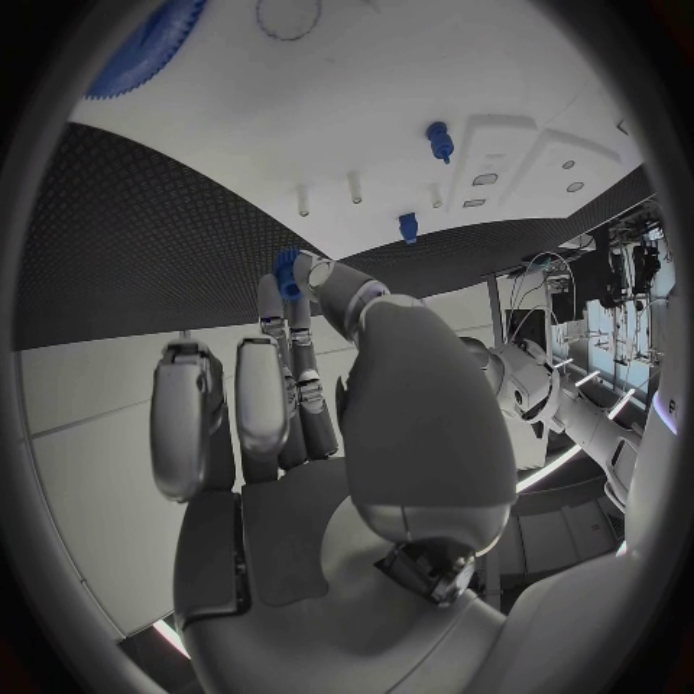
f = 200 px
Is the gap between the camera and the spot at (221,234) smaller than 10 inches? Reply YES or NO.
YES

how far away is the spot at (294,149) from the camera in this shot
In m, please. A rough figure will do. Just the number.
0.10

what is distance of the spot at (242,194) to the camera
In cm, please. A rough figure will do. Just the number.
12

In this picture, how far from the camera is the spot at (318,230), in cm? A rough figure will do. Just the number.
20

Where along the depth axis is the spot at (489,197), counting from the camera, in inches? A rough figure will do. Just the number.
6

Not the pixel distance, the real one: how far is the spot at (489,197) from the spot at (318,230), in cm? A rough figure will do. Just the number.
19

